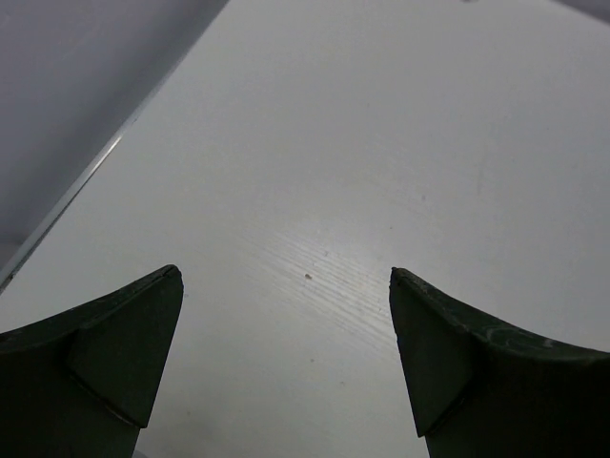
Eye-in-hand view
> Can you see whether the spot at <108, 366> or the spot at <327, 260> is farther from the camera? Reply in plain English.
Of the spot at <108, 366> and the spot at <327, 260>, the camera is farther from the spot at <327, 260>.
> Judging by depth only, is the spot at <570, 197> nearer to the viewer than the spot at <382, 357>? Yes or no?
no
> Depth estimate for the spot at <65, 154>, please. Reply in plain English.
From the viewpoint of this photo, the spot at <65, 154> is 400 millimetres away.
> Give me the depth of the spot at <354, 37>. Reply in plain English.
The camera's distance to the spot at <354, 37> comes out to 458 millimetres.
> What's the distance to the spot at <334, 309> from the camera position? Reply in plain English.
The distance from the camera to the spot at <334, 309> is 362 millimetres.
